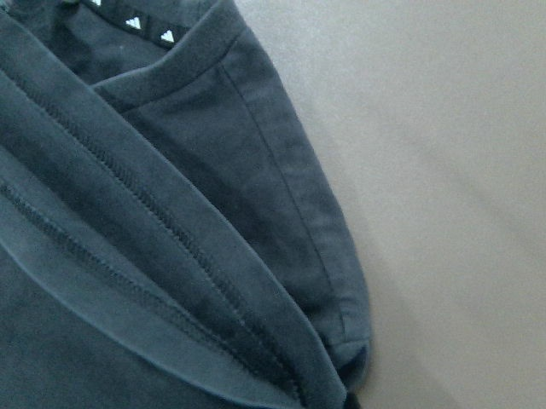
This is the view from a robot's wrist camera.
Find the distance between the spot at (502, 302) and the camera. Measure in inches. No need to be exact. Write numbers in words. Answer: six inches
Farther one, the spot at (29, 105) or the spot at (359, 323)? Answer: the spot at (29, 105)
In this picture, how far from the camera is the spot at (106, 256) in inches? No need to be exact. Write numbers in words. Answer: seven inches
What's the camera's distance to the spot at (113, 296) in inches? No need to be exact. Write numbers in words. Answer: seven inches
Is the spot at (121, 250) more than 3 inches from where the picture was taken? Answer: yep
